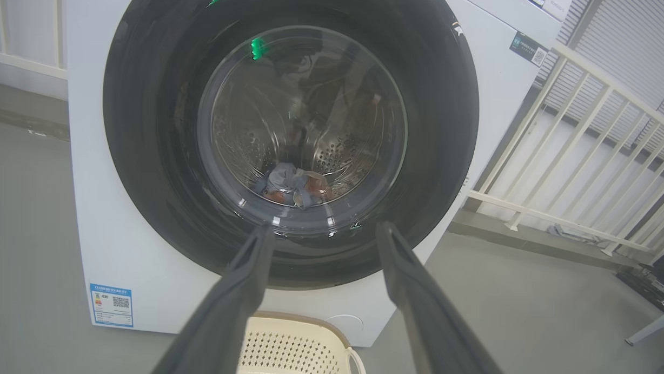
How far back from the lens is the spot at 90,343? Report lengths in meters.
0.449 meters.
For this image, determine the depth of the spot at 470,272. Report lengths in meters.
1.065 meters.
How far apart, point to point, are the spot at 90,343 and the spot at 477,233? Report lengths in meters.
1.525 meters.
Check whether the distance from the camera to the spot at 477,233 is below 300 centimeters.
Yes.
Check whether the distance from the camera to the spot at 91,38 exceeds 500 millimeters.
No.
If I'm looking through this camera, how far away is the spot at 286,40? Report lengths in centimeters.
31.1 centimeters.
